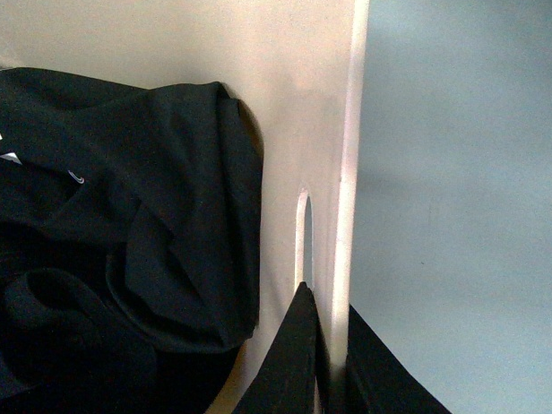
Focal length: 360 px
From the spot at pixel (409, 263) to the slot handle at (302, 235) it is 240 millimeters.
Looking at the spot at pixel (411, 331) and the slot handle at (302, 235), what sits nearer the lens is the slot handle at (302, 235).
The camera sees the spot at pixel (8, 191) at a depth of 224 millimeters.
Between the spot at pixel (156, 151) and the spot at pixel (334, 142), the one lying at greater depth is the spot at pixel (156, 151).
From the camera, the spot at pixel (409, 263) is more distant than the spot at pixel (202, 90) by 114 millimeters.
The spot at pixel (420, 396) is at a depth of 61 millimeters.
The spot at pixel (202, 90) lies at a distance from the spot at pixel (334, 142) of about 160 millimeters.
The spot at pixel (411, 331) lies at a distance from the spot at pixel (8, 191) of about 342 millimeters.
